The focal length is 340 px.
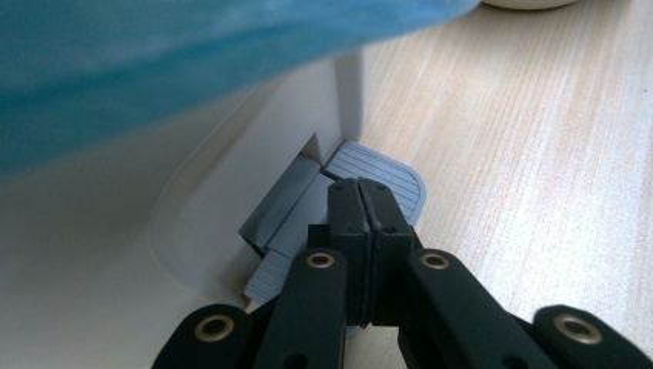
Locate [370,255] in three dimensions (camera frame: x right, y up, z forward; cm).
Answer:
(1.0, -1.6, 7.6)

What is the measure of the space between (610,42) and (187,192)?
191mm

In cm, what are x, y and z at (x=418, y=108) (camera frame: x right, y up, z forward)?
(4.1, 3.5, 15.2)

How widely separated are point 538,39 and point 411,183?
10.6cm

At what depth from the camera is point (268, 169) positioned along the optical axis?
0.309ft

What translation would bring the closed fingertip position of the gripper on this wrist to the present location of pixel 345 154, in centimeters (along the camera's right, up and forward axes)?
(-0.2, 1.9, 1.7)

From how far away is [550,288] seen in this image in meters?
0.11

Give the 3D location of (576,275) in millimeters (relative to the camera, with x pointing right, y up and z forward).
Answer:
(80, -29, 106)

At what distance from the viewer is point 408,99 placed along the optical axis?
15.5cm

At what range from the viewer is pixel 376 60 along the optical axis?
0.17m

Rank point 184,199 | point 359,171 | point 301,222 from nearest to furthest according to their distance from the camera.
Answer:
1. point 184,199
2. point 301,222
3. point 359,171

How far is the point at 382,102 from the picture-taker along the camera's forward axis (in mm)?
157

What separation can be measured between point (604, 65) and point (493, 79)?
46 mm

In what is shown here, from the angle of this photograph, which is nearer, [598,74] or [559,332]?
[559,332]

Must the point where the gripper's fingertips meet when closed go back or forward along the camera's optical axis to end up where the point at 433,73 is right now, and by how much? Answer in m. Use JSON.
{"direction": "forward", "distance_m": 0.047}

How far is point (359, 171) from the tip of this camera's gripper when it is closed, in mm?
19

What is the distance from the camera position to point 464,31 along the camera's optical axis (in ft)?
0.56

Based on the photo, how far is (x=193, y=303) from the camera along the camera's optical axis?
77 millimetres

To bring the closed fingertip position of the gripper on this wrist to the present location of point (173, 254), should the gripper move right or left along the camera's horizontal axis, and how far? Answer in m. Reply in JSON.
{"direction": "left", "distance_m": 0.043}

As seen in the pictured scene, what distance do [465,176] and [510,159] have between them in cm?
1.9

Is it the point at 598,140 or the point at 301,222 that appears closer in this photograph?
the point at 301,222

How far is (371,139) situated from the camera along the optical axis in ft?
0.48

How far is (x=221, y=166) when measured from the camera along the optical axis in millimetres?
76

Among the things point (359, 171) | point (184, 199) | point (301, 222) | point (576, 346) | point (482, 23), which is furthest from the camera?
point (482, 23)

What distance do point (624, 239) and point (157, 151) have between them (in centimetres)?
14.0

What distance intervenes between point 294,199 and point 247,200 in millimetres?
28

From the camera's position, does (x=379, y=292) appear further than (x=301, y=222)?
No
